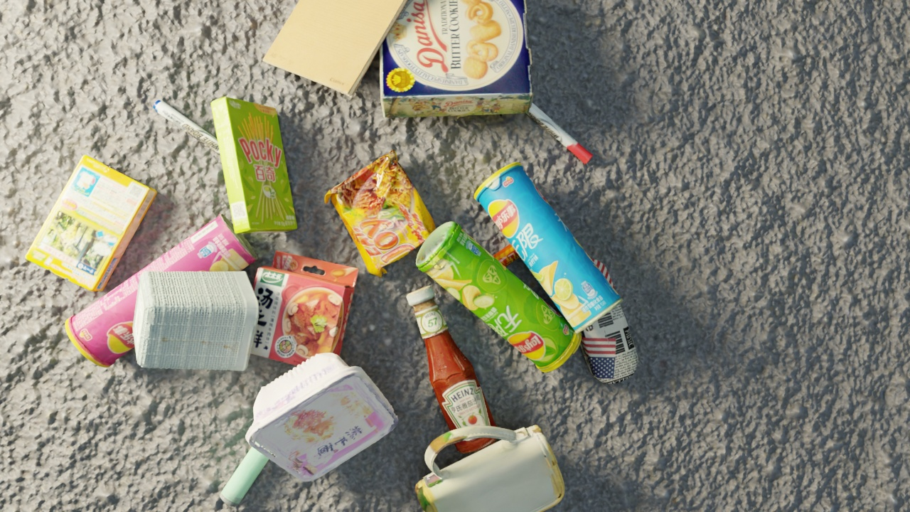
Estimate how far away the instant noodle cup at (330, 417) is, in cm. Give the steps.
Edges: (257, 450), (371, 378)
Actual size across the line of sight ≈ 15.3 cm
Size in the image = √((371 - 257)² + (450 - 378)²) = 135 px
Focal length ≈ 650 px
Distance from the camera = focal length × actual size / size in the image = 650 × 15.3 / 135 = 73.7 cm
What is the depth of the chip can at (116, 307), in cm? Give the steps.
Edges: (77, 350), (242, 237)
Actual size across the line of sight ≈ 23.3 cm
Size in the image = √((242 - 77)² + (350 - 237)²) = 200 px
Distance from the camera = focal length × actual size / size in the image = 650 × 23.3 / 200 = 75.7 cm
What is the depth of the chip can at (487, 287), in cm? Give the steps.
Edges: (428, 237), (566, 360)
Actual size across the line of sight ≈ 22.4 cm
Size in the image = √((566 - 428)² + (360 - 237)²) = 185 px
Distance from the camera = focal length × actual size / size in the image = 650 × 22.4 / 185 = 78.7 cm
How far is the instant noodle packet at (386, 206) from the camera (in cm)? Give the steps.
Edges: (356, 172), (407, 254)
Actual size across the line of sight ≈ 12.0 cm
Size in the image = √((407 - 356)² + (254 - 172)²) = 97 px
Distance from the camera = focal length × actual size / size in the image = 650 × 12.0 / 97 = 80.4 cm
